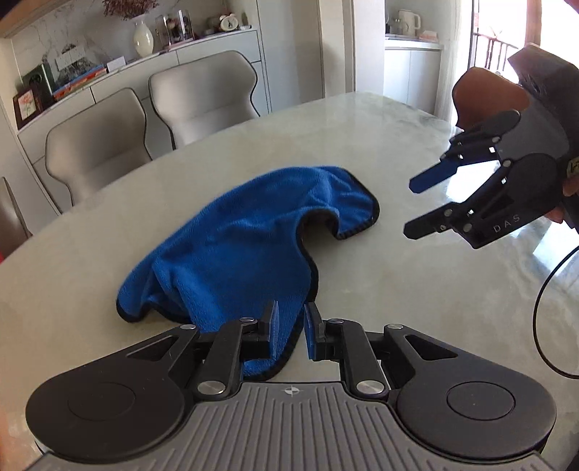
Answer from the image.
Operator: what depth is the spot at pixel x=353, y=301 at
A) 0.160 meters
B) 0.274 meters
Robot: B
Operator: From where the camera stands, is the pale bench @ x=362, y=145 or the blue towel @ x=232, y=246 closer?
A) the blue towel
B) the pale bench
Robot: A
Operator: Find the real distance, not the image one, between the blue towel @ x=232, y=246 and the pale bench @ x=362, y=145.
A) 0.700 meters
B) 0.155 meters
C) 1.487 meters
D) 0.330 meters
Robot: D
